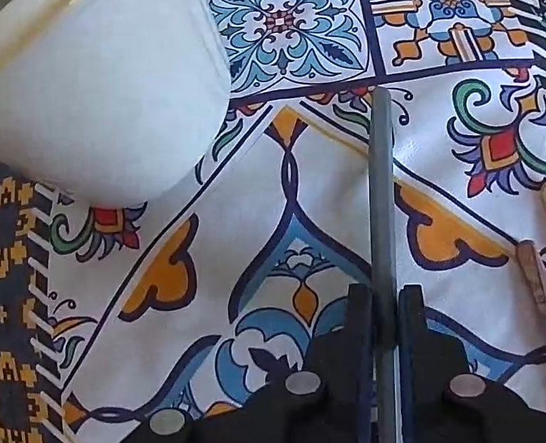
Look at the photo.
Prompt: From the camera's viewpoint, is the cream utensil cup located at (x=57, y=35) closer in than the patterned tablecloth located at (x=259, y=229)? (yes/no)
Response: yes

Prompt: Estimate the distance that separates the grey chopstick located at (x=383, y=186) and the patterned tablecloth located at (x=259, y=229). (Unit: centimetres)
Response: Measured in 3D, the distance from the grey chopstick located at (x=383, y=186) to the patterned tablecloth located at (x=259, y=229) is 4.1 centimetres.

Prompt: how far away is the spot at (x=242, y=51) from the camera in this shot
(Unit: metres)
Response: The spot at (x=242, y=51) is at a depth of 0.161 metres.

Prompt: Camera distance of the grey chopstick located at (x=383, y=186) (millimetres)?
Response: The grey chopstick located at (x=383, y=186) has a depth from the camera of 131 millimetres.

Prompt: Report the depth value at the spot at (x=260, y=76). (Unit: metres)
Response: The distance between the lens and the spot at (x=260, y=76) is 0.156 metres.

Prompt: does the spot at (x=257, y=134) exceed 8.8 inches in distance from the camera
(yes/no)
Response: no

